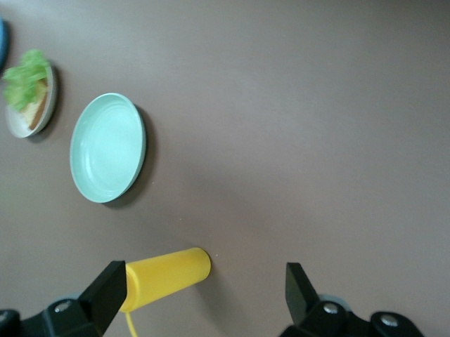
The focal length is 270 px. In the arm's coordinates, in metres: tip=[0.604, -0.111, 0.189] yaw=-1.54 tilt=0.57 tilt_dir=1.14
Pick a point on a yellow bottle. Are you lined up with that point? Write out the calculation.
Yellow bottle: pixel (155, 277)
Going straight down, the gripper lands at: (295, 235)
Offset right in the image ≈ -0.122 m
Offset up in the image ≈ -0.037 m
Image right, in the arm's axes = (cos(yaw), sin(yaw)) = (cos(-1.54), sin(-1.54)) = (0.031, -1.000)
Image up, in the arm's axes = (-sin(yaw), cos(yaw)) = (1.000, 0.031)
Move = offset right × image right + offset up × image up = -0.122 × (0.031, -1.000) + (-0.037) × (1.000, 0.031) = (-0.041, 0.121) m
New position = tip + move = (0.604, -0.111) + (-0.041, 0.121) = (0.563, 0.010) m
Distance to move = √((-0.041)² + 0.121²) = 0.128 m
Lined up (within 0.02 m)? 0.128 ≥ 0.02, so no
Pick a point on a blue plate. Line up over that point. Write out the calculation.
Blue plate: pixel (108, 137)
Going straight down, the gripper lands at: (295, 235)
Offset right in the image ≈ -0.346 m
Offset up in the image ≈ 0.170 m
Image right, in the arm's axes = (cos(yaw), sin(yaw)) = (cos(-1.54), sin(-1.54)) = (0.031, -1.000)
Image up, in the arm's axes = (-sin(yaw), cos(yaw)) = (1.000, 0.031)
Move = offset right × image right + offset up × image up = -0.346 × (0.031, -1.000) + 0.170 × (1.000, 0.031) = (0.159, 0.351) m
New position = tip + move = (0.604, -0.111) + (0.159, 0.351) = (0.763, 0.240) m
Distance to move = √(0.159² + 0.351²) = 0.385 m
Already lined up (within 0.02 m)? 0.385 ≥ 0.02, so no
